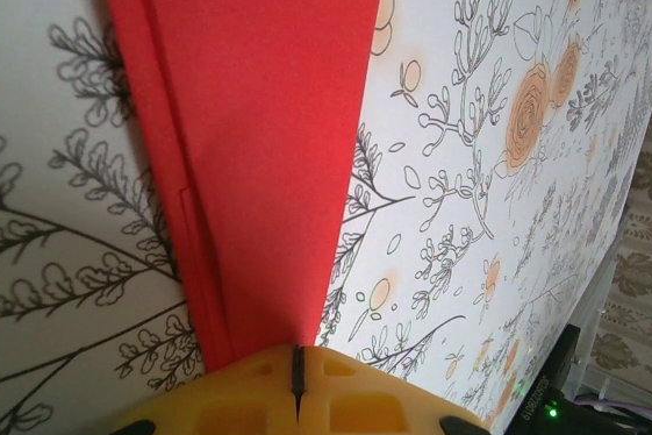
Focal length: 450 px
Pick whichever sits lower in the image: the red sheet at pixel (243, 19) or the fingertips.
The fingertips are lower in the image.
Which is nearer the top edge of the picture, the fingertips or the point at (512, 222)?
The point at (512, 222) is nearer the top of the picture than the fingertips.
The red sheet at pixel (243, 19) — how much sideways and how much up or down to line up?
Roughly 1 cm left and 7 cm up.
